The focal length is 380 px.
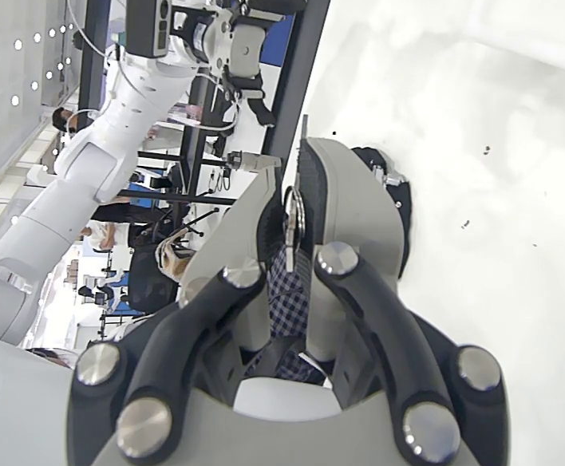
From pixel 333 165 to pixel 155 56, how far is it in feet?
1.028

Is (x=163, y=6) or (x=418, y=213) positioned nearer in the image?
(x=163, y=6)

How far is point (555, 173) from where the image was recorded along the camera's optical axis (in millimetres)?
315

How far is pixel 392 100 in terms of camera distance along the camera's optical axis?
1.701 ft

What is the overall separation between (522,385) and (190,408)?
0.382 m

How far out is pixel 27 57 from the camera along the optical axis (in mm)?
5520

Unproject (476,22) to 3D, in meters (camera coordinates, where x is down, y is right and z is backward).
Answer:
(-0.207, 0.192, -0.337)

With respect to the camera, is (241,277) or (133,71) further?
(133,71)

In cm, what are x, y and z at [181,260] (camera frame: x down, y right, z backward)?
(14.9, -57.2, -220.7)

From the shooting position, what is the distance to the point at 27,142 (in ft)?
19.673

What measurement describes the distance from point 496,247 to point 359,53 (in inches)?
15.34

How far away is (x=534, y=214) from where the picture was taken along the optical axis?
0.336 m

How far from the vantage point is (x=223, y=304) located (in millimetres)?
82

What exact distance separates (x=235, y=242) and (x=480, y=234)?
0.363m

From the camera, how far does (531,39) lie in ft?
0.948

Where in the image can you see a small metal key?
(290, 211)

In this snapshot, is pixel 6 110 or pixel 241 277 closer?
pixel 241 277

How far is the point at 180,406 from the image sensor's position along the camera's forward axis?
0.067 metres
